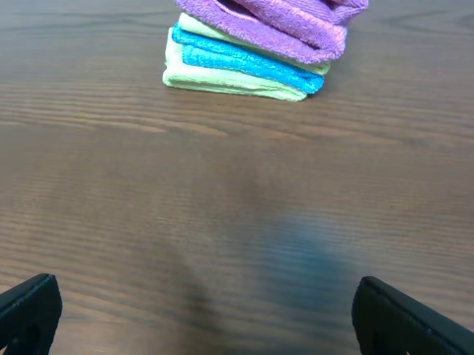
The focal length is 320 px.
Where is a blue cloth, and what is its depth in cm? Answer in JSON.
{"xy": [206, 52], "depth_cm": 32.1}
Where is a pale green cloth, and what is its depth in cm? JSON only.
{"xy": [192, 25], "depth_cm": 30.4}
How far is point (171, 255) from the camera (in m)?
0.234
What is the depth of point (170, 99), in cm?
35.7
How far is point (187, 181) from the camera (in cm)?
27.8
